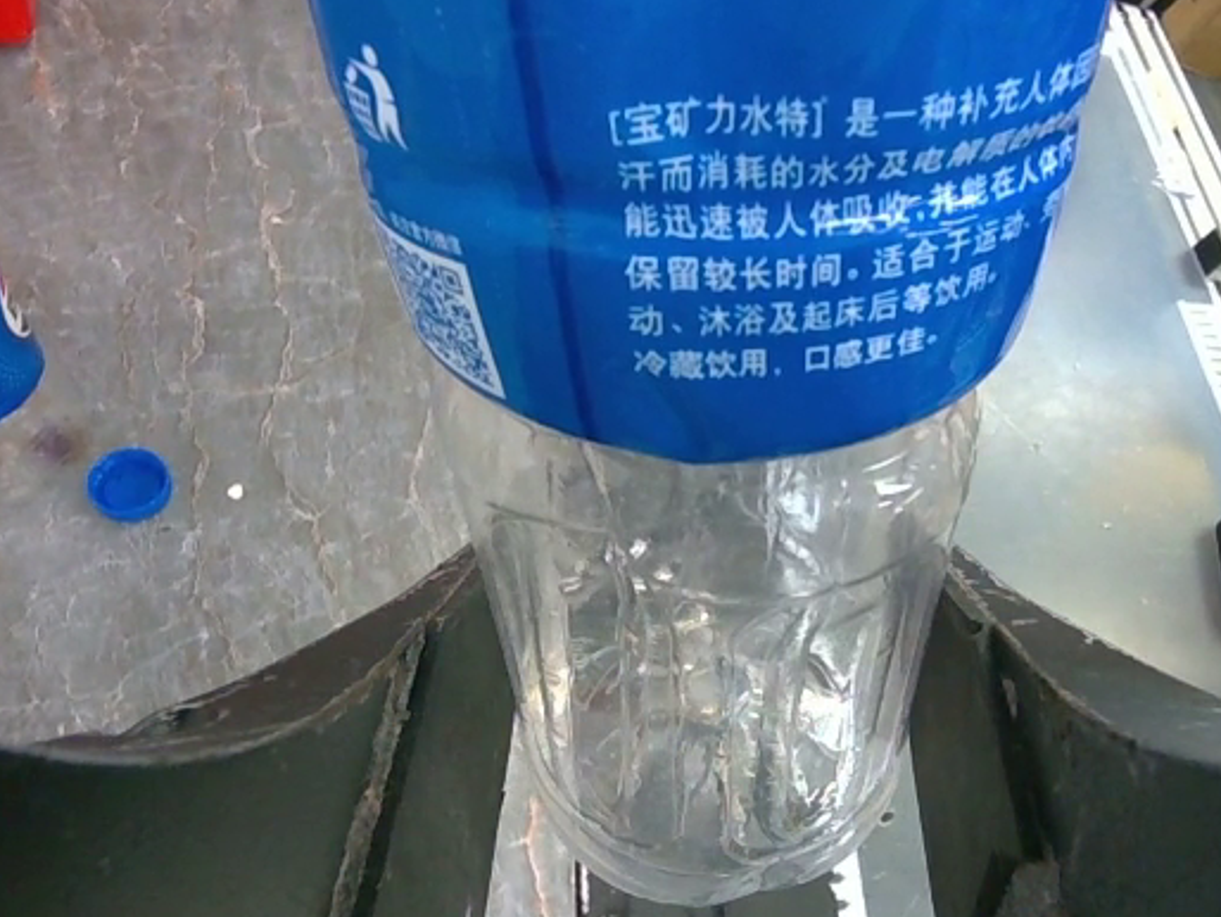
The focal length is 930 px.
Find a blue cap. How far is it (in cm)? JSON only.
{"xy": [127, 478], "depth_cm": 40.2}
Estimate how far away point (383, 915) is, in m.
0.081
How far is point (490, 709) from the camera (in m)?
0.118
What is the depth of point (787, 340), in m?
0.072
